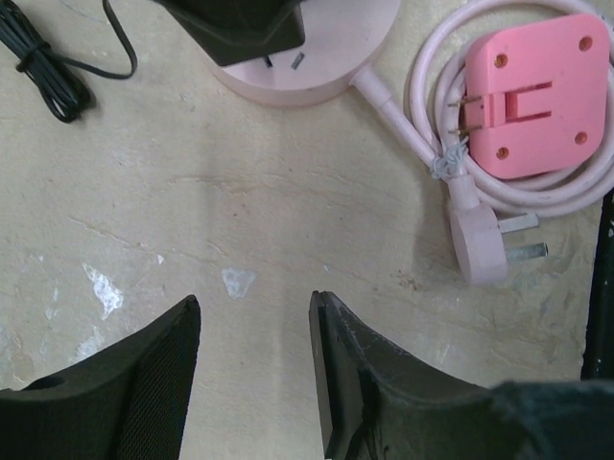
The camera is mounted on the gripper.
(1) If I push the pink plug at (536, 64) from its left side, will it move away from the centre or toward the centre of the photo?
A. toward the centre
B. away from the centre
Solution: B. away from the centre
(2) Does hugging the right side of the frame give less or more clearance from the pink plug than hugging the left side?
A. more
B. less
Solution: B. less
